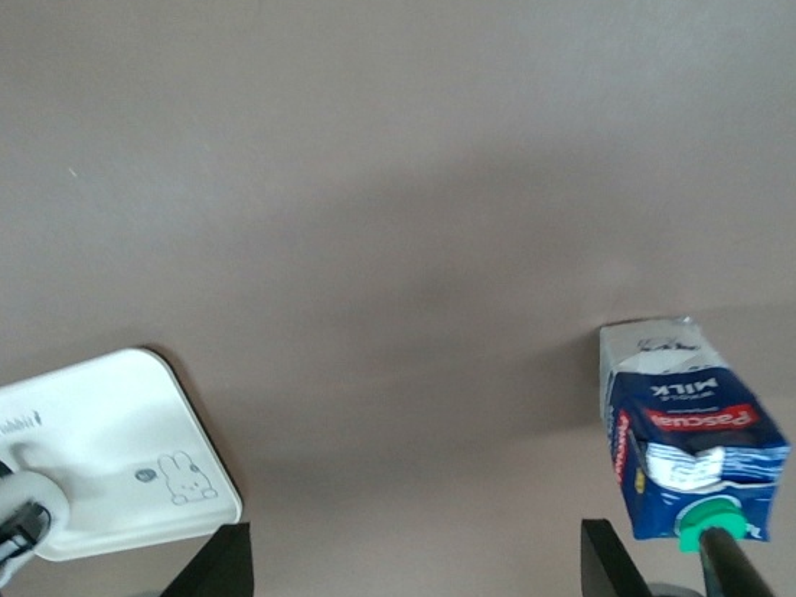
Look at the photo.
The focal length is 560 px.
Query: the green cap less than 8.2 centimetres from the end effector fingertips
Answer yes or no.
Result: No.
